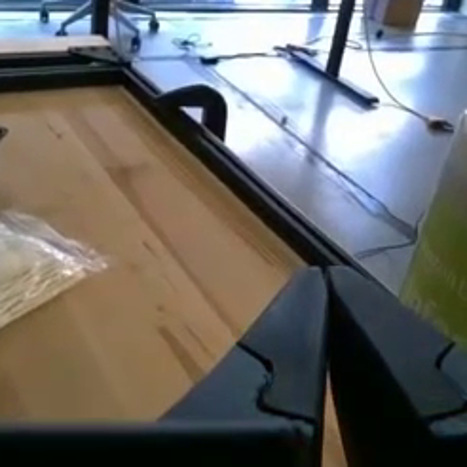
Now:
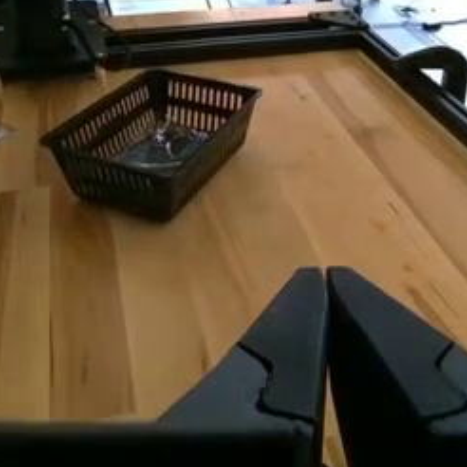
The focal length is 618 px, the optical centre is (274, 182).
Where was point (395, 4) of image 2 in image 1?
[174, 37]
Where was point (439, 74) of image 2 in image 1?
[199, 112]
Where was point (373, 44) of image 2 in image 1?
[134, 81]
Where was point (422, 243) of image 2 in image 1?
[176, 282]
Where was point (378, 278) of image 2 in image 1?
[131, 321]
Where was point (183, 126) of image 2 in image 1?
out of view
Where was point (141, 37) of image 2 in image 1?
out of view
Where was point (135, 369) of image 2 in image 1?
out of view
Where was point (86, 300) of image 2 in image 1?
out of view
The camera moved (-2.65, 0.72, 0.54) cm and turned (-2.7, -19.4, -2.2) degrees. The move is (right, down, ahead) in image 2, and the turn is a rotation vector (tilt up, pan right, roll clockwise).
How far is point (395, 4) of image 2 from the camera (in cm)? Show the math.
Same point in image 1: (174, 37)
Lens distortion: small
With the camera's turn undone = (174, 37) rotated by (2.7, 19.4, 2.2) degrees = (392, 5)
Shift in x = 392 - 395 = -3 px, too small to triangulate
Depth by eye ≈ 351.4 cm
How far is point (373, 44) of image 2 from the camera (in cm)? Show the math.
Same point in image 1: (134, 81)
Lens distortion: small
With the camera's turn undone = (134, 81) rotated by (2.7, 19.4, 2.2) degrees = (350, 51)
Shift in x = 350 - 373 = -23 px
Pixels from centre = 350 - 274 = 76 px
Depth = (focal length * move right - pixels from centre * move ahead) / shift = (618 * (-2.65) - 76 * 0.54) / (-23) = (-1637.7 - 41.04) / (-23) = -1678.74 / (-23) = 73.0 cm
